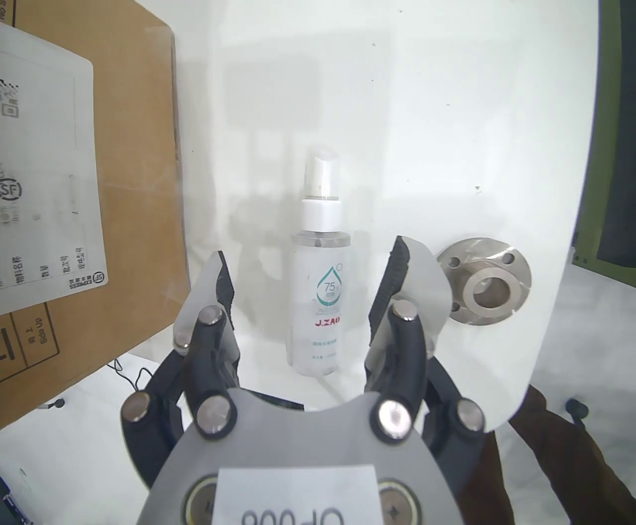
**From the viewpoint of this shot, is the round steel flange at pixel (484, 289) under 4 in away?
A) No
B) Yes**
A)

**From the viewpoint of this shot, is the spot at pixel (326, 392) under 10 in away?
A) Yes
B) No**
A)

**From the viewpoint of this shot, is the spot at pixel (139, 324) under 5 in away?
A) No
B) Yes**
A)

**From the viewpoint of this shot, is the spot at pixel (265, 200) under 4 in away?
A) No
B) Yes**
A)

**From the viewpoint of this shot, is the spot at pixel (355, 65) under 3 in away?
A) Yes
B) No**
B)

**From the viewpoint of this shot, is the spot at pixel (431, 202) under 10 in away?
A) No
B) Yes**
B)

